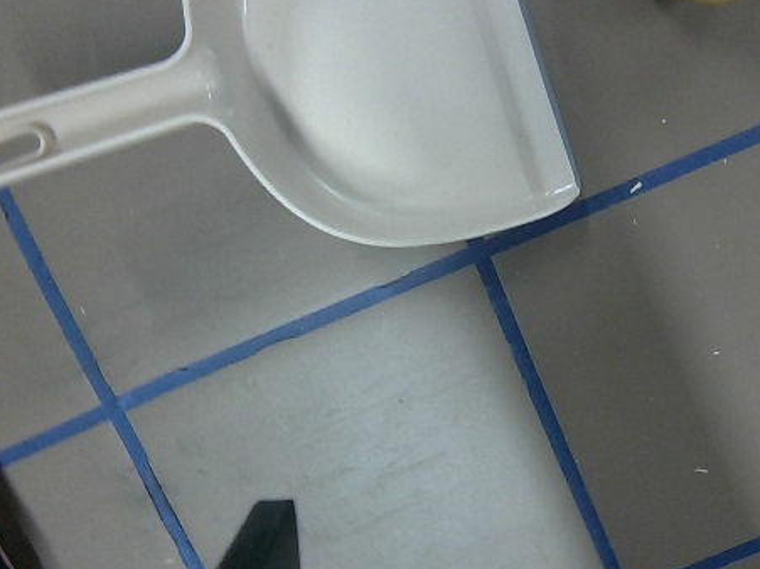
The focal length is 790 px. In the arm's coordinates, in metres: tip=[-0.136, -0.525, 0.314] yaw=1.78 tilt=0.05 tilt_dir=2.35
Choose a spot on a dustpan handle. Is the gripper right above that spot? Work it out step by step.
Dustpan handle: at (58, 127)
Where the gripper would land: (490, 286)
Offset right in the picture ~ -0.202 m
Offset up in the picture ~ 0.091 m
Picture right, in the arm's axes = (cos(yaw), sin(yaw)) = (cos(1.78), sin(1.78)) = (-0.208, 0.978)
Picture up, in the arm's axes = (-sin(yaw), cos(yaw)) = (-0.978, -0.208)
Move = offset right * picture right + offset up * picture up = -0.202 * (-0.208, 0.978) + 0.091 * (-0.978, -0.208) = (-0.047, -0.216) m
New position = tip + move = (-0.136, -0.525) + (-0.047, -0.216) = (-0.183, -0.741) m
Length of the move = sqrt((-0.047)**2 + (-0.216)**2) = 0.221 m
Lined up (within 0.02 m)? 0.221 >= 0.02, so no
